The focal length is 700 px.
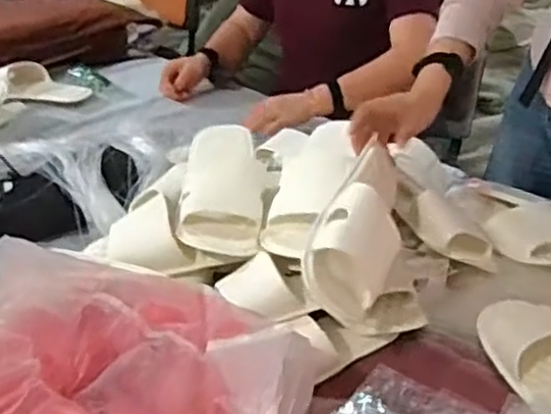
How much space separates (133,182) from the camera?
1.16m

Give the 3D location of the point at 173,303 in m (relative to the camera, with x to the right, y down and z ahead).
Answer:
(-0.099, 0.094, 0.676)

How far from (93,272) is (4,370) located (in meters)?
0.13

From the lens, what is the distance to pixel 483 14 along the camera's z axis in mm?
1060

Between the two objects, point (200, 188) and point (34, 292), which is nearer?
point (34, 292)

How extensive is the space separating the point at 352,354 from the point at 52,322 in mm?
367

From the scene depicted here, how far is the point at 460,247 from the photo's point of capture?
3.112 feet

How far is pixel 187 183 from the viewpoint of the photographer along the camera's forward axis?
0.94 metres

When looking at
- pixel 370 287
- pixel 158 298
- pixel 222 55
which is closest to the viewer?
pixel 158 298

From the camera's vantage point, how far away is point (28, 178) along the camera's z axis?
3.530 feet

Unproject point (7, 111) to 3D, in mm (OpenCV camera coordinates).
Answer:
(-542, -191, 1426)

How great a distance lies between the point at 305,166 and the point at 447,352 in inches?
11.80

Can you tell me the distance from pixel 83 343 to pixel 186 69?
1.10 m

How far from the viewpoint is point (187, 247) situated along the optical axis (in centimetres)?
89.2

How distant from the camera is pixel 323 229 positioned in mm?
755

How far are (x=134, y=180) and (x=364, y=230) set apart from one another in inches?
20.02

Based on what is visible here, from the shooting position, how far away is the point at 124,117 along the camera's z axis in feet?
4.73

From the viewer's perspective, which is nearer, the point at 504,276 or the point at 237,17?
the point at 504,276

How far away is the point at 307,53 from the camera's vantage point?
1.63m

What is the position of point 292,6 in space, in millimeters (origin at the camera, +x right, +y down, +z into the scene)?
(41, -463, 1647)

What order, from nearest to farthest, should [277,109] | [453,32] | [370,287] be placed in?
[370,287] < [453,32] < [277,109]

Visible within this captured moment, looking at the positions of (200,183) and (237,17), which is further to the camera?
(237,17)

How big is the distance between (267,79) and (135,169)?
1122mm
